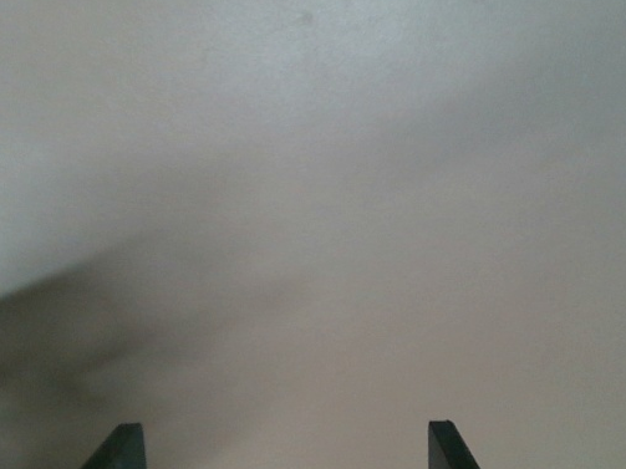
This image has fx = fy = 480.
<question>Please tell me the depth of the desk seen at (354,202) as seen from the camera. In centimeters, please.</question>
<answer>39.5 centimeters or so.</answer>
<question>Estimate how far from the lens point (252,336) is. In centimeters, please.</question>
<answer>Maybe 40.5 centimeters.</answer>
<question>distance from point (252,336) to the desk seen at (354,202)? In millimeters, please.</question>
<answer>It's about 141 millimeters.</answer>
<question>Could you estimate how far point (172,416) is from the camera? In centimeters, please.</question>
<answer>Close to 40.7 centimeters.</answer>
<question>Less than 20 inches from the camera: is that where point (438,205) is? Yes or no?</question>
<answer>yes</answer>
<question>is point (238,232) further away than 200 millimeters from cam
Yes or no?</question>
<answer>yes</answer>
